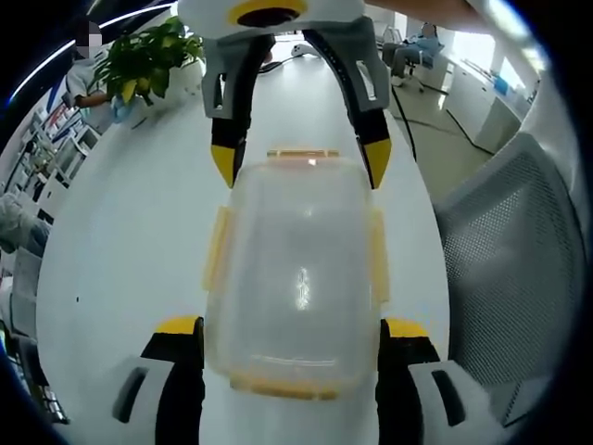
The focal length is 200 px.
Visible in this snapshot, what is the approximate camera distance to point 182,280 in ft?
0.624

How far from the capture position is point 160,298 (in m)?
0.182

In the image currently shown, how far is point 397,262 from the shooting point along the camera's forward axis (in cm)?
17.9

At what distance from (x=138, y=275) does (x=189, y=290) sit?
0.314ft

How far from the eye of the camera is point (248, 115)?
0.394 ft

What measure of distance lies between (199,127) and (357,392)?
1.577 feet

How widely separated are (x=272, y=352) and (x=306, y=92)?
1.483 ft

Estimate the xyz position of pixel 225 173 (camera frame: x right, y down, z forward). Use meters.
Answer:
(-0.055, -0.045, 0.147)

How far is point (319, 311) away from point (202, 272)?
0.132 meters

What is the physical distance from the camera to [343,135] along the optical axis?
0.883 feet

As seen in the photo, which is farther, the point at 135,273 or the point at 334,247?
the point at 135,273

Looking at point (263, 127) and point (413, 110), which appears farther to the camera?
point (413, 110)

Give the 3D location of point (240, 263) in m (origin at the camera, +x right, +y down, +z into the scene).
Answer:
(-0.045, 0.029, 0.158)

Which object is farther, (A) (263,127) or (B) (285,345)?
(A) (263,127)

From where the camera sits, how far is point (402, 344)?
0.221ft

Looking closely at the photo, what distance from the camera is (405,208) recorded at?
0.205 m

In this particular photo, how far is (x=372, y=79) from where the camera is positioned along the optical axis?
3.22 inches

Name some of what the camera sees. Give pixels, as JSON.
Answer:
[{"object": "grey mesh chair", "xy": [510, 270]}, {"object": "white table", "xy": [120, 241]}, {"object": "clear plastic container", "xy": [298, 278]}, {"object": "potted plant", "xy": [144, 61]}]
